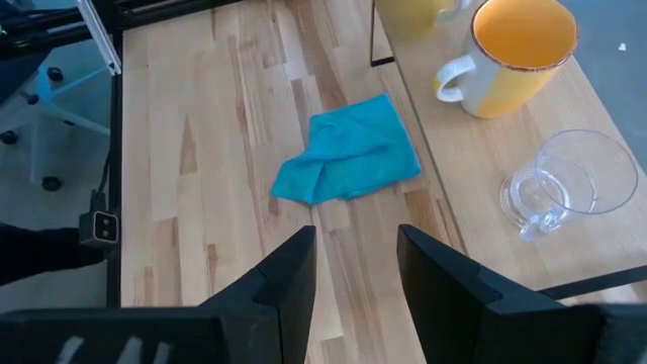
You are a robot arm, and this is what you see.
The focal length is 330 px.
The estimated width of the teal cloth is 14.5 centimeters.
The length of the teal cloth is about 21.3 centimeters.
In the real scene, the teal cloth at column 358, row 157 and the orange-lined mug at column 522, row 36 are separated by 26.5 centimeters, point to point.
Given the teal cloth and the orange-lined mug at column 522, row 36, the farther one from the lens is the teal cloth.
